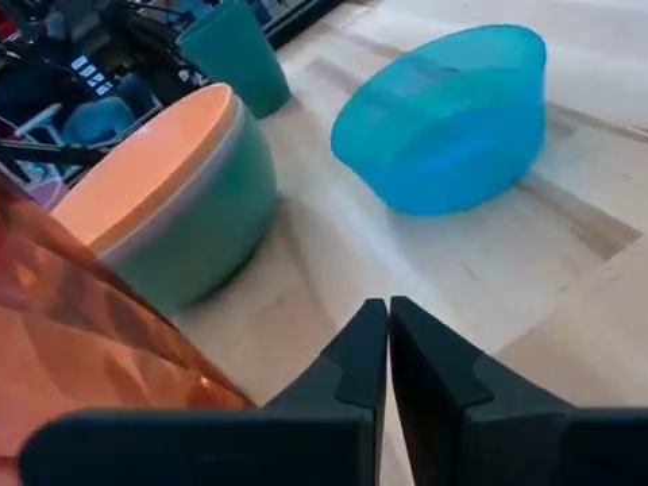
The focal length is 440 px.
### between the spot at pixel (520,143) and the spot at pixel (489,130) which is further from camera
Tell me briefly.
The spot at pixel (489,130) sits farther back.

### how about the spot at pixel (497,151), is it farther than 0.46 meters from the camera
Yes or no?
No.

### Next: depth of the spot at pixel (247,142) minus depth of the spot at pixel (596,145). Answer in m. Tell me briefly.
About 0.053 meters further away.

### If you measured straight from the spot at pixel (100,132) to the spot at pixel (489,130) with a ruler, what would you get (m)? Tell me briefly.
Close to 2.304 meters.

### How far is the spot at pixel (523,191) from the spot at pixel (247,142) (m)? Tell me briefly.
It's about 0.151 meters.

### what depth is the spot at pixel (100,132) at
Answer in m. Tell me briefly.
The camera is 2.178 meters from the spot at pixel (100,132).

### What's the straight distance from the spot at pixel (596,145) over to the spot at pixel (520,143) (m)? Tell me briefly.
Approximately 0.035 meters.

